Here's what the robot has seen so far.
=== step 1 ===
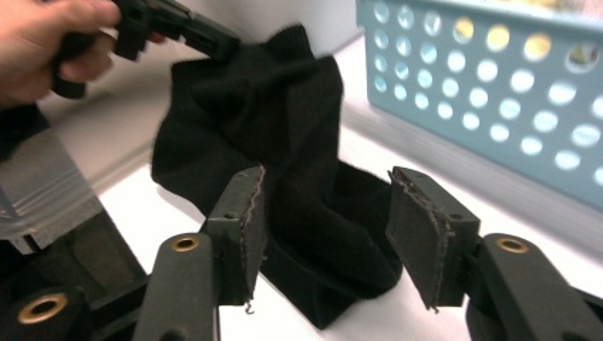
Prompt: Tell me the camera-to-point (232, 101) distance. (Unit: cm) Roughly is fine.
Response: 20

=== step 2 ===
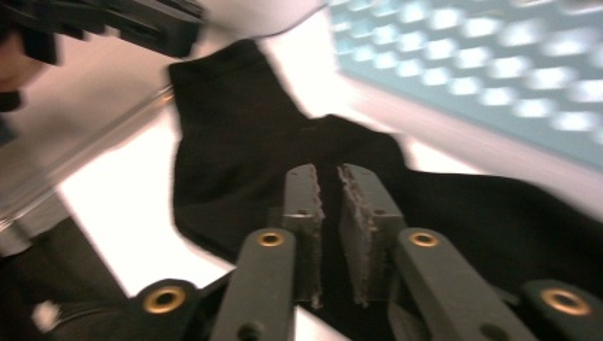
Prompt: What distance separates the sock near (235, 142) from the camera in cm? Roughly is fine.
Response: 18

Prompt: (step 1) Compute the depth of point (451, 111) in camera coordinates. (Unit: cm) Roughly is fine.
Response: 17

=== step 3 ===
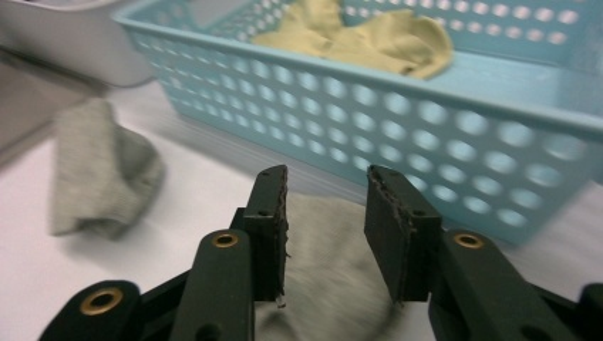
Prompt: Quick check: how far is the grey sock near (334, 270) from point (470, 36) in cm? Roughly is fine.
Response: 25

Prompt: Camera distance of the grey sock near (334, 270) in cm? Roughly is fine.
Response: 15

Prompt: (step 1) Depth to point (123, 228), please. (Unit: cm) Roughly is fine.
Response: 18

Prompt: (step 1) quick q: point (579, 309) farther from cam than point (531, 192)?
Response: No.

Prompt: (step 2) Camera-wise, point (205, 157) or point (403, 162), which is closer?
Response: point (403, 162)

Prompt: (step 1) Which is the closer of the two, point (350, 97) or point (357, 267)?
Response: point (357, 267)

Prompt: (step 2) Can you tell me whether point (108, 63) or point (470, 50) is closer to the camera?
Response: point (470, 50)

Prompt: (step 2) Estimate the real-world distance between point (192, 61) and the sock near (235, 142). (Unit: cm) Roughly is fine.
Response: 10

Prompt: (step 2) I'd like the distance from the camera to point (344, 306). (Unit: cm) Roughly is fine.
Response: 10

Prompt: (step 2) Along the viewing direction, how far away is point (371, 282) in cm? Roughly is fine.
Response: 7

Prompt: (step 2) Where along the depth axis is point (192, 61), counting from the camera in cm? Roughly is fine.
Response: 23

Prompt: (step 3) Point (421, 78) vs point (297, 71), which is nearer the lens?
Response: point (297, 71)

